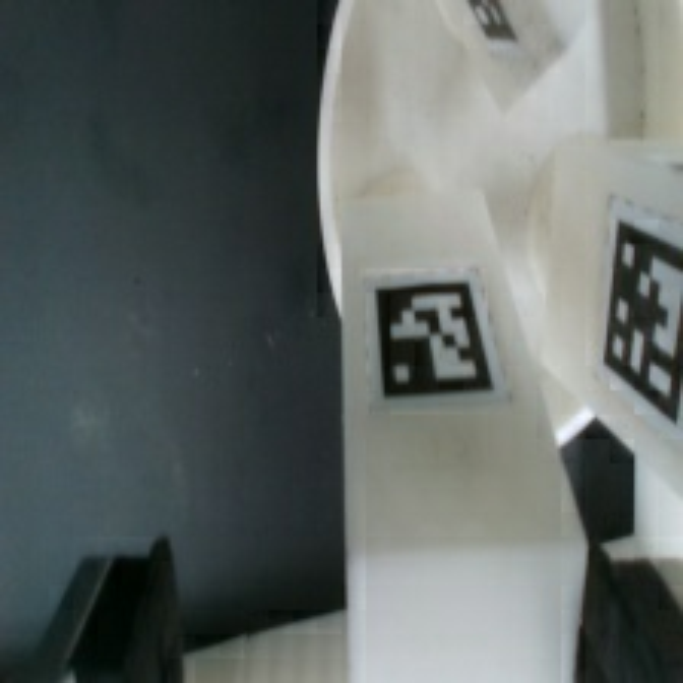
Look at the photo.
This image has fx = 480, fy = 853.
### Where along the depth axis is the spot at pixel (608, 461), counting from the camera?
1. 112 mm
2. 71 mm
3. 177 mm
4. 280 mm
3

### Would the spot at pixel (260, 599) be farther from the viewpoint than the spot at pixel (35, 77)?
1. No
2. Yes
2

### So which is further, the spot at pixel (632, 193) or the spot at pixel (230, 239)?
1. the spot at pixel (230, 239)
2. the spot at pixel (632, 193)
1

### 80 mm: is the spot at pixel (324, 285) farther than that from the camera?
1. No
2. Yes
2

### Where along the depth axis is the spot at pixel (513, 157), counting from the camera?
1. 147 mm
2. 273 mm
1

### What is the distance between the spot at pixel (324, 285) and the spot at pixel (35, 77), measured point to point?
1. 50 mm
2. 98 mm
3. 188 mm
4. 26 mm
2

